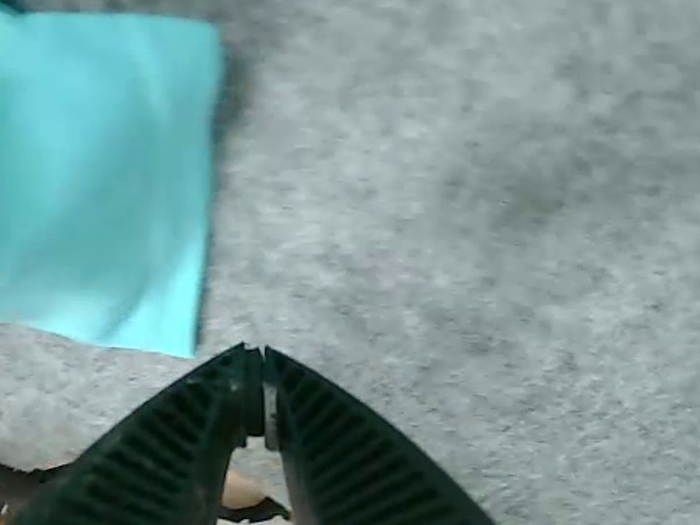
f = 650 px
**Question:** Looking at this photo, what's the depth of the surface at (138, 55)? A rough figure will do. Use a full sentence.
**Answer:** Relative to the camera, the surface at (138, 55) sits at a depth of 13 cm.

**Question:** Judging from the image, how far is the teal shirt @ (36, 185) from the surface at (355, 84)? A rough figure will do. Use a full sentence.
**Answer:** The estimated distance from the surface at (355, 84) to the teal shirt @ (36, 185) is 7 cm.

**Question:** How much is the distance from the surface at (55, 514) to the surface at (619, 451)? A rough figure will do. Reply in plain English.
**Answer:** Straight-line distance, the surface at (55, 514) to the surface at (619, 451): 18 cm.

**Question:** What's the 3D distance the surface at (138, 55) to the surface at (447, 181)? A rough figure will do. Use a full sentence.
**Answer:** From the surface at (138, 55) to the surface at (447, 181) it is 8 cm.

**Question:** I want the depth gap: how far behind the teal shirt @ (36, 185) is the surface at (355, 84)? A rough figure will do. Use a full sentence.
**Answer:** The depth gap between the teal shirt @ (36, 185) and the farther surface at (355, 84) is 3 cm.

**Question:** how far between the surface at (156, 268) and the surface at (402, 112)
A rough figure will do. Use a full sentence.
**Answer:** Between the surface at (156, 268) and the surface at (402, 112), the distance is 8 cm.

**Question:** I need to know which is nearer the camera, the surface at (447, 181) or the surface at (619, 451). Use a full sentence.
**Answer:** Of the two, the surface at (447, 181) and the surface at (619, 451), the one nearest the camera is the surface at (447, 181).

